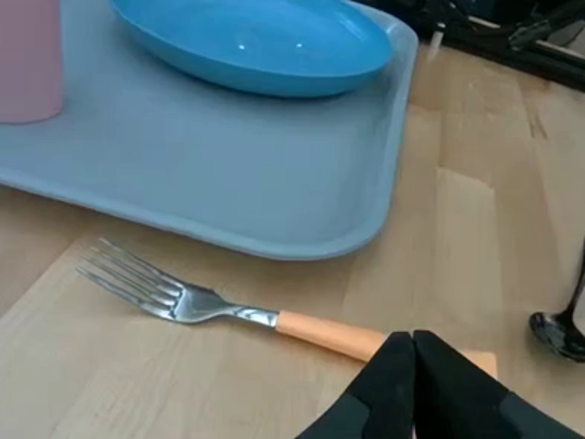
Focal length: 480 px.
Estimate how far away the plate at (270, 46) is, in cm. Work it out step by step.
Physical span ≈ 20.8 cm
Opposite edges: (145, 48), (390, 48)
Span in pixels = 390 - 145 = 245 px
Depth = focal length * physical span / span in pixels = 480 * 20.8 / 245 = 40.8 cm
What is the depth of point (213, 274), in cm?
24.9
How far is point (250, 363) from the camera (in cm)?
21.8
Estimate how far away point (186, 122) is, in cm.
33.6
